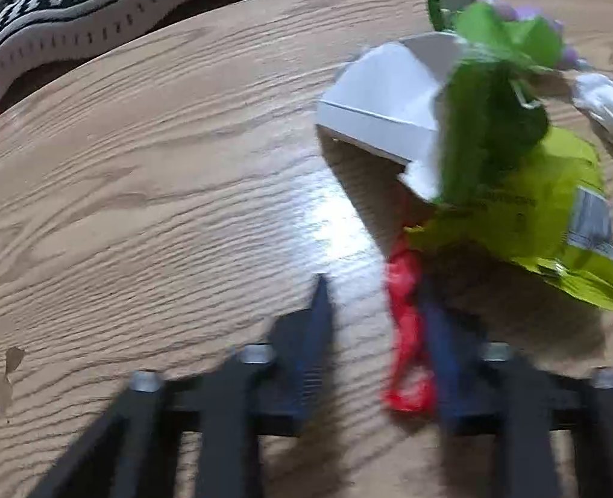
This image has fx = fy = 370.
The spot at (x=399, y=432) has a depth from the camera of 10.7 cm.
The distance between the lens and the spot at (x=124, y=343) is 13.9 cm.
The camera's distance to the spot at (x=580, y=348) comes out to 10.4 cm.
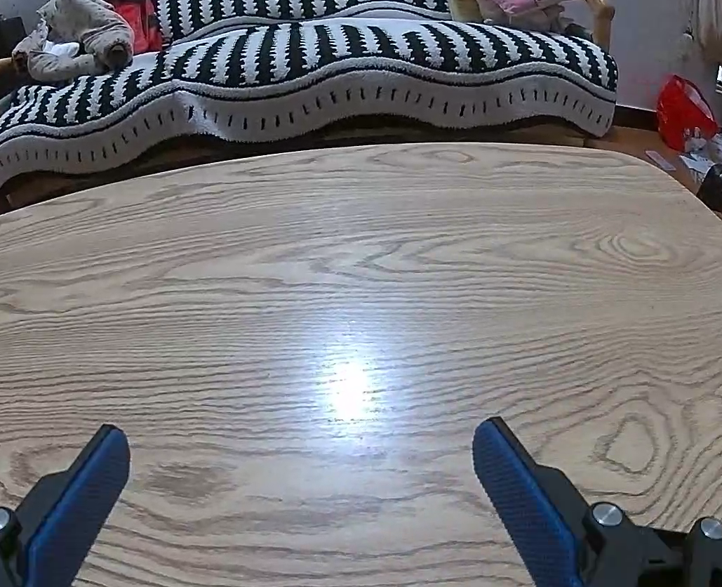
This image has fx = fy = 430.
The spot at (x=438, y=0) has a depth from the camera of 111.1 cm.
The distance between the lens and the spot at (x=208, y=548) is 17.8 cm.
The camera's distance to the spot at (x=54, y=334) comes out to 28.2 cm.
